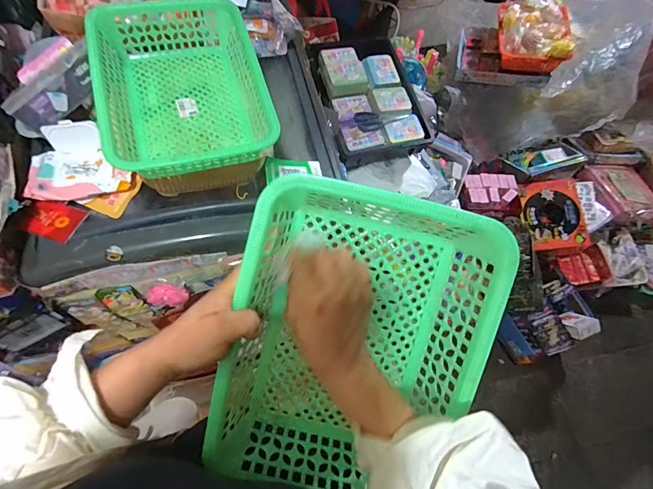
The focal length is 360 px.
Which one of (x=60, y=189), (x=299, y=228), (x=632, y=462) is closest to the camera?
(x=299, y=228)

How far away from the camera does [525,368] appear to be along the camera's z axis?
1.432 metres

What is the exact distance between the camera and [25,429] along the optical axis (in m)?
0.252

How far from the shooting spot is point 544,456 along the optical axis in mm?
1359

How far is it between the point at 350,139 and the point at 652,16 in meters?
1.171

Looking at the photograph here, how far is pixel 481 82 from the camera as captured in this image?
129.9 centimetres

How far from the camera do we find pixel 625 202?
4.739 ft

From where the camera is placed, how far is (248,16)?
2.619ft

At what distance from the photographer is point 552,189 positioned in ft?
4.271

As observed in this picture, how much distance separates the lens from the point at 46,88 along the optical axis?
0.549 m

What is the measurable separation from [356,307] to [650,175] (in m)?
1.897

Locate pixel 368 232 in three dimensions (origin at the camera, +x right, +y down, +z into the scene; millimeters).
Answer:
(44, -12, 379)

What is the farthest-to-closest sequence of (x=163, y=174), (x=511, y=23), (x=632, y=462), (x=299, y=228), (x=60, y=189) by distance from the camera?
(x=632, y=462)
(x=511, y=23)
(x=60, y=189)
(x=163, y=174)
(x=299, y=228)

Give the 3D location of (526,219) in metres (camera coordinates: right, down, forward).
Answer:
(0.700, -0.086, 1.259)

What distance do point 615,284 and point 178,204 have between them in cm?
164.5

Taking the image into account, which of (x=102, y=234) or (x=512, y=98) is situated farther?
(x=512, y=98)

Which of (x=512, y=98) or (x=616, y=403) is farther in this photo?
(x=616, y=403)

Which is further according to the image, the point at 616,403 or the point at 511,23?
the point at 616,403

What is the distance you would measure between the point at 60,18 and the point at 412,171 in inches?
34.67

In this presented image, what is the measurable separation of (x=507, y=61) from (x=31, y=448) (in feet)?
4.741

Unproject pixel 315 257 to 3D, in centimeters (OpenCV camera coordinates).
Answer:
(-1.0, 1.2, 34.1)

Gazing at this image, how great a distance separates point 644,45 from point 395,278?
1512 mm

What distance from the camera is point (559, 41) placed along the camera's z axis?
111.3 cm
